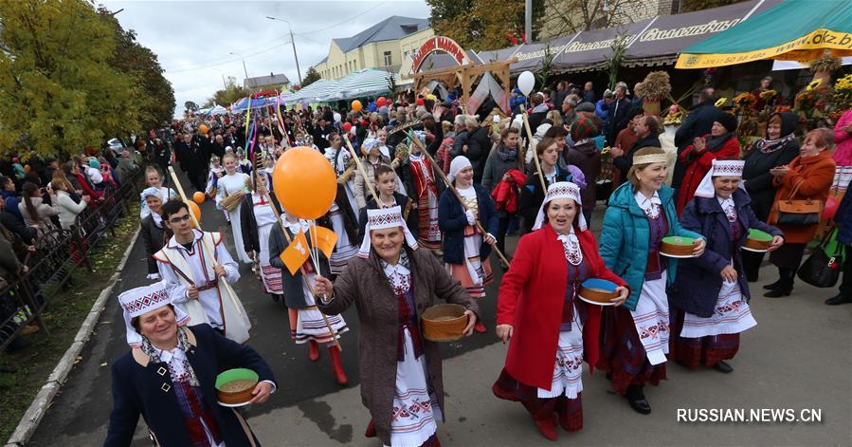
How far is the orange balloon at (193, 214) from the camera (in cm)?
462.1
